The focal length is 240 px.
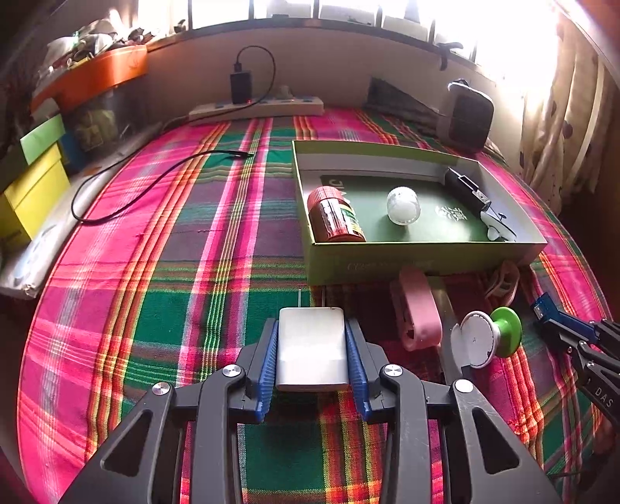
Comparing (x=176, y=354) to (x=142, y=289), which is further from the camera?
(x=142, y=289)

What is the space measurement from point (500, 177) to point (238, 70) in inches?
20.62

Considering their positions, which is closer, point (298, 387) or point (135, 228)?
point (298, 387)

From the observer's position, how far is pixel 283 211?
0.192m

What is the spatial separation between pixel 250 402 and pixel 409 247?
109 mm

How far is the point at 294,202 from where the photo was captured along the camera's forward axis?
199 millimetres

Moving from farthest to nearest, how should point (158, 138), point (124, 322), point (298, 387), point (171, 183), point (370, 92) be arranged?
point (370, 92) > point (158, 138) > point (171, 183) > point (124, 322) > point (298, 387)

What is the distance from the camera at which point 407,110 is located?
0.428m

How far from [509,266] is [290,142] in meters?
0.288

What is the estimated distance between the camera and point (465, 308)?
14.0 centimetres

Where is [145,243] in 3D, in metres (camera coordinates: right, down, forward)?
(-0.136, -0.017, 0.164)

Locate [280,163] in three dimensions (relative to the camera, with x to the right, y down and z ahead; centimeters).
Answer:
(-3.2, -10.9, 24.4)

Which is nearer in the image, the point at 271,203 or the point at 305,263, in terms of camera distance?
the point at 305,263

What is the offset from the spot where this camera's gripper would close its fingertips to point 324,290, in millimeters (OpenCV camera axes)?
(10, -18, 14)

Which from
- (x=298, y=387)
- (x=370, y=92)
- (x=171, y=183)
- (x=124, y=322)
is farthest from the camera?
(x=370, y=92)

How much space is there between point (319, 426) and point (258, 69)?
58.0 cm

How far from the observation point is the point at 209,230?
17.6 cm

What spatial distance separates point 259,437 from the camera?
0.091m

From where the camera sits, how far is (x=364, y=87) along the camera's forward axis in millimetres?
428

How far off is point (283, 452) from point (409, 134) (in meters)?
0.477

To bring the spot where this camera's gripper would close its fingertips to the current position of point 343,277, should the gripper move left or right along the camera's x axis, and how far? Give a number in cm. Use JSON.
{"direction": "right", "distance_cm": 2.0}

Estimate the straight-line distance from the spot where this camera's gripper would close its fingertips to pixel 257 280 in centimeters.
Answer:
4.4

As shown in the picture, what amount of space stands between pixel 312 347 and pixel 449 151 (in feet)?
1.373

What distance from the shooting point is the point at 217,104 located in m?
0.371

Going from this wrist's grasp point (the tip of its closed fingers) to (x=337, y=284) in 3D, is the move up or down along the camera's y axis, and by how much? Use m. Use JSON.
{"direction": "up", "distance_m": 0.022}

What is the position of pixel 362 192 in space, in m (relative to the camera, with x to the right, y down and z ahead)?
(0.050, -0.067, 0.214)

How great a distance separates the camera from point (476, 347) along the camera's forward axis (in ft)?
0.346
